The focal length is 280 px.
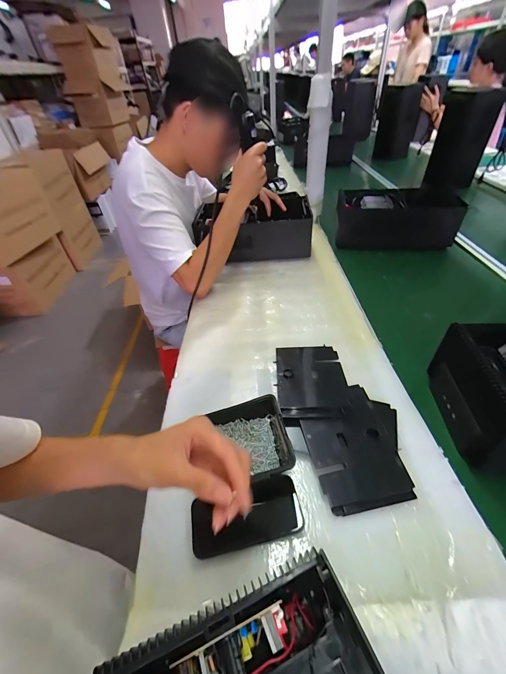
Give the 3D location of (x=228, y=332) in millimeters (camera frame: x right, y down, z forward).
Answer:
(-60, -10, 688)

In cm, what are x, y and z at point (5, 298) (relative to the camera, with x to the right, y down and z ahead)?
(-167.4, -26.1, 191.7)

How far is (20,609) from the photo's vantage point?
260 mm

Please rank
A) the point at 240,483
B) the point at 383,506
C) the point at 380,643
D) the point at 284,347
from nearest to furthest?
the point at 240,483 < the point at 380,643 < the point at 383,506 < the point at 284,347

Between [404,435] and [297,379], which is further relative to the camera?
[297,379]

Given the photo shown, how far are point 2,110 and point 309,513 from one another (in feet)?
9.478

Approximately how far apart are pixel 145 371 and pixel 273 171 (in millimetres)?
1404

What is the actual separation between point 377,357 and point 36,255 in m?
2.118

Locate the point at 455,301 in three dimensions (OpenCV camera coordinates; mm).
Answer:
(600, -105, 842)

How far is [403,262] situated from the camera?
0.919m

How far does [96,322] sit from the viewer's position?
191.6 cm

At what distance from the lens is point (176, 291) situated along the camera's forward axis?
3.379 feet

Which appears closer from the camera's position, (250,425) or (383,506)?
(383,506)

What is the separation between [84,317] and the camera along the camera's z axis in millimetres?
1927

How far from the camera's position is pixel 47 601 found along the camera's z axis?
0.285 metres

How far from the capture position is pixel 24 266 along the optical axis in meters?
1.806

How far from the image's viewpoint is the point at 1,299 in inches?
75.66

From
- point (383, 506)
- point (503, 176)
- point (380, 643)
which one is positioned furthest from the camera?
point (503, 176)

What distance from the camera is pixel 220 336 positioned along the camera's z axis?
67.6 centimetres

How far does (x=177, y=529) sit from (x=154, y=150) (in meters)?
0.891

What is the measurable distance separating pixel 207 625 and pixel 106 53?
2.947 m

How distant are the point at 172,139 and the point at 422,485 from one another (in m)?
0.917

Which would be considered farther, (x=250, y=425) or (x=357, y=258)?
(x=357, y=258)
